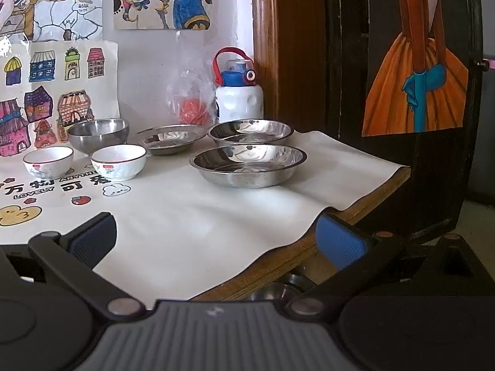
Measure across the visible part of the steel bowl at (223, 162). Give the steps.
True size ≈ 13.4 cm
Opposite edges: (195, 167), (298, 165)
Size in the image = sqrt((298 - 195)^2 + (167 - 165)^2) = 103 px
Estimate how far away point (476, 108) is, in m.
1.03
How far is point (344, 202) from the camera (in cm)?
36.1
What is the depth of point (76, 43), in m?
0.57
